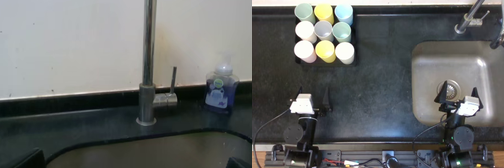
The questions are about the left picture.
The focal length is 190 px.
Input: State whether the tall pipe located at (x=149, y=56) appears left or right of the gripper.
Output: right
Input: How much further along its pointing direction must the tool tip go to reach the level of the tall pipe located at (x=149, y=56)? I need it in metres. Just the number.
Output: 0.338
